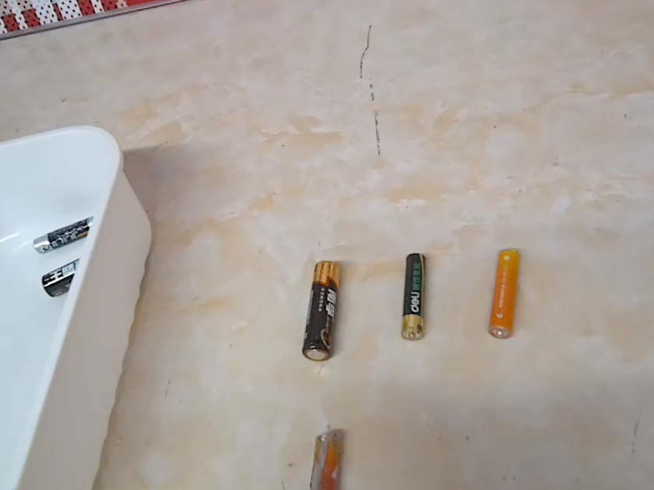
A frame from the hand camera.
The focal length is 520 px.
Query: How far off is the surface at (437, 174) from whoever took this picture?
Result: 0.324 m.
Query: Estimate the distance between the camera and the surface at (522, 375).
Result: 0.241 m.
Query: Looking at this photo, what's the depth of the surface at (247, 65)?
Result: 0.450 m.
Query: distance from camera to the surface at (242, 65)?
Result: 0.452 m.
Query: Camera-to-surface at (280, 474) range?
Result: 0.236 m.
